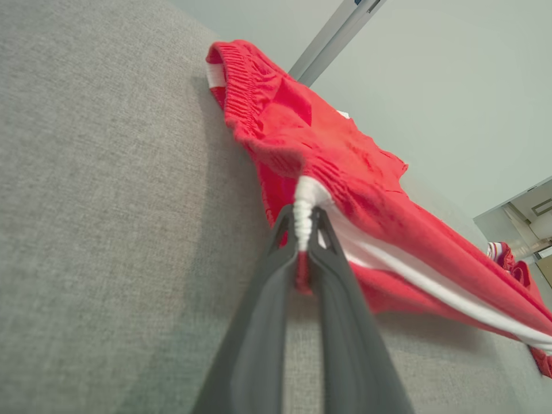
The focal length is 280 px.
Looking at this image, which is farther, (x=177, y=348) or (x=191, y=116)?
(x=191, y=116)

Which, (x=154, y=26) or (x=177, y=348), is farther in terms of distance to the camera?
(x=154, y=26)

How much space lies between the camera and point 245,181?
6.96 inches

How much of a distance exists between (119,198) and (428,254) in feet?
0.46

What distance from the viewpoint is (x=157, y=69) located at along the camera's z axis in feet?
0.61

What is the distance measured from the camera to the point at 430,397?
0.18 metres

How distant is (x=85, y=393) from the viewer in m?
0.09

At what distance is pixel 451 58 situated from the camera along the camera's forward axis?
0.64m

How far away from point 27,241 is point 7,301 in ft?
0.07

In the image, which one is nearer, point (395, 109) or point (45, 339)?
point (45, 339)

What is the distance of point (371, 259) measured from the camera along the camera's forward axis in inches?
4.94

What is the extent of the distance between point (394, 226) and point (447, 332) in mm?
175

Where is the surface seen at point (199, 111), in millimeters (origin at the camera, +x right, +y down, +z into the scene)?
(-51, -64, 187)

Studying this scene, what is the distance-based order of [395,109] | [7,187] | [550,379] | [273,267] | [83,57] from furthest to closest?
[395,109] > [550,379] > [83,57] > [7,187] > [273,267]

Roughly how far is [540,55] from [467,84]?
0.19 meters

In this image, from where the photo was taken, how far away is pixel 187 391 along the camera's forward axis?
0.342 feet

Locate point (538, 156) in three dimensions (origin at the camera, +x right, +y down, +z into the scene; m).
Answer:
(0.914, -0.175, 0.890)

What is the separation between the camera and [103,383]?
9.2 cm

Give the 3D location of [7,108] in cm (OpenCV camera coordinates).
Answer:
(-11.0, -4.1, 11.5)

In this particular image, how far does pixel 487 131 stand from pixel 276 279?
1.02 m

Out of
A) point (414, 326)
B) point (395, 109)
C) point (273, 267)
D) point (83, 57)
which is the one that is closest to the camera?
point (273, 267)

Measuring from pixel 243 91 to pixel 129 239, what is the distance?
0.11 metres

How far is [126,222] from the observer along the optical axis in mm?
121
